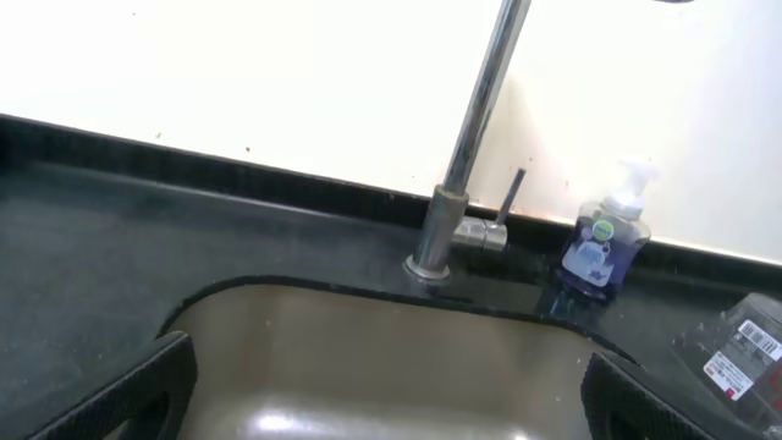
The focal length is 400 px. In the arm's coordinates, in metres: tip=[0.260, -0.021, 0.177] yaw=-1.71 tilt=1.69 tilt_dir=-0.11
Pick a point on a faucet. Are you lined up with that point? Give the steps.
Faucet: at (449, 227)
Spot straight below the gripper: below the picture
Offset right in the picture ≈ 0.059 m
Offset up in the picture ≈ 0.279 m
Picture right, in the arm's axes = (cos(yaw), sin(yaw)) = (cos(-1.71), sin(-1.71)) = (-0.139, -0.990)
Picture up, in the arm's axes = (-sin(yaw), cos(yaw)) = (0.990, -0.139)
Move = offset right × picture right + offset up × picture up = 0.059 × (-0.139, -0.990) + 0.279 × (0.990, -0.139) = (0.268, -0.097) m
Target = tip + move = (0.260, -0.021) + (0.268, -0.097) = (0.528, -0.118) m
Distance to move = √(0.268² + (-0.097)²) = 0.285 m
Lined up (within 0.02 m)? 0.285 ≥ 0.02, so no
